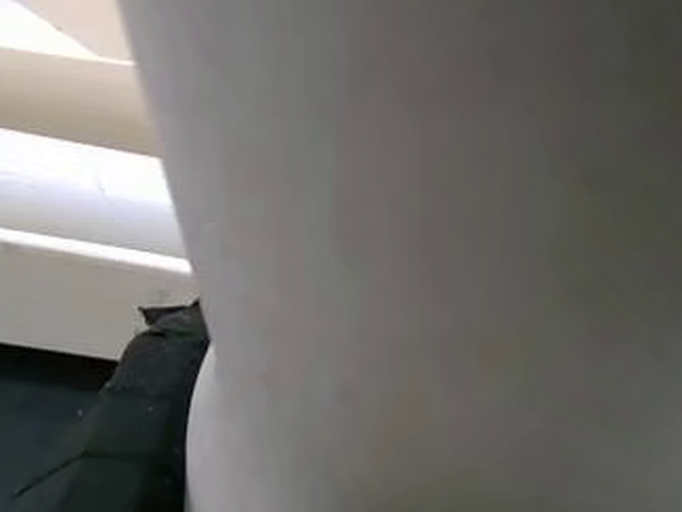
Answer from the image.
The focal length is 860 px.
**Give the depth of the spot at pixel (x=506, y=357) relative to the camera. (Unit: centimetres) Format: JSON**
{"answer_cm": 5.5}

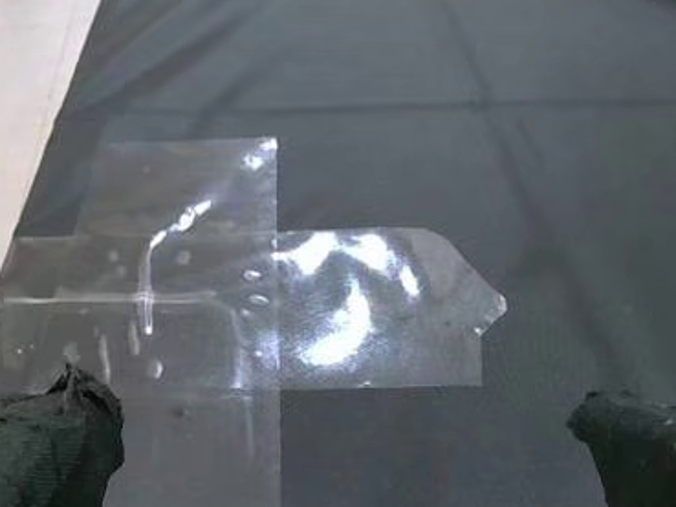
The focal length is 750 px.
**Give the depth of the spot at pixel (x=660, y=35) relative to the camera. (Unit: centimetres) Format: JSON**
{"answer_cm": 32.7}

